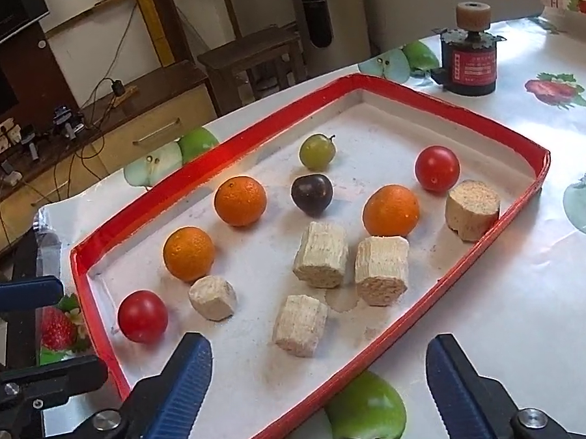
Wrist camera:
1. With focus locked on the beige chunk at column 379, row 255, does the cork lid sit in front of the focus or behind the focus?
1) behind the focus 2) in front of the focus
1
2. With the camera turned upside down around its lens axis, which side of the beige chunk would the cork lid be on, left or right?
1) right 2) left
2
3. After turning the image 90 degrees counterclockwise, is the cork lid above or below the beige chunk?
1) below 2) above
2
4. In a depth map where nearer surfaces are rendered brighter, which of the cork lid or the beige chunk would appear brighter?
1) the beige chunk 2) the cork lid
1
